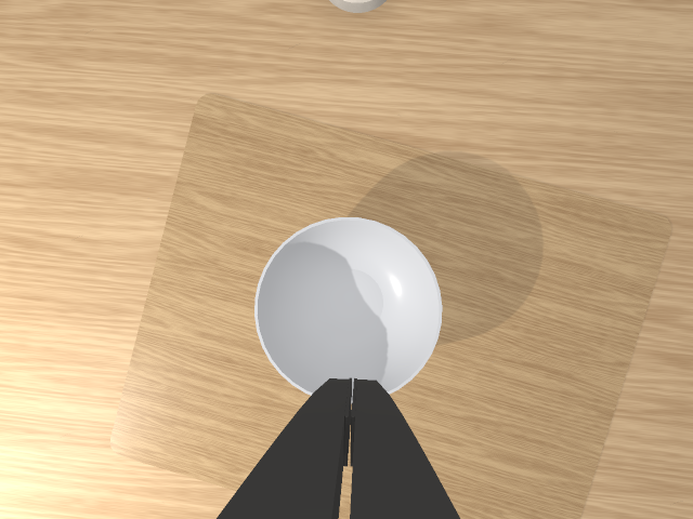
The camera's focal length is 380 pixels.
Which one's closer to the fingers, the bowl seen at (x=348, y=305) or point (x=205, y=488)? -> bowl seen at (x=348, y=305)
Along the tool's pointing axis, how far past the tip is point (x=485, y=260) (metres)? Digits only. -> 0.284
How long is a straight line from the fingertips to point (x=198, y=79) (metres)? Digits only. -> 0.427
